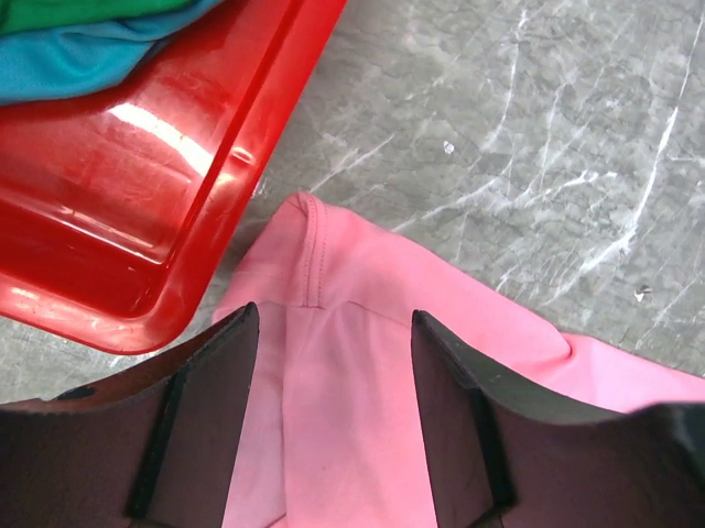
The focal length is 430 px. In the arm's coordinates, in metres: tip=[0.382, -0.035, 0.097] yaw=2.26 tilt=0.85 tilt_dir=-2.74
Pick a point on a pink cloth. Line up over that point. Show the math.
Pink cloth: at (332, 451)
Spot straight below the gripper: (295, 290)
Error right in the image ≈ 0.020 m
Error up in the image ≈ -0.089 m
Image right, in the arm's axes = (cos(yaw), sin(yaw)) = (cos(2.26), sin(2.26)) = (-0.636, 0.772)
Image up, in the arm's axes = (-sin(yaw), cos(yaw)) = (-0.772, -0.636)
Move = error right · image right + error up · image up = 0.020 · (-0.636, 0.772) + (-0.089) · (-0.772, -0.636) = (0.056, 0.072) m
Goal = tip + move = (0.382, -0.035) + (0.056, 0.072) = (0.438, 0.037) m
Length of the move = √(0.056² + 0.072²) = 0.091 m
Already lined up (within 0.02 m)? 0.091 ≥ 0.02, so no
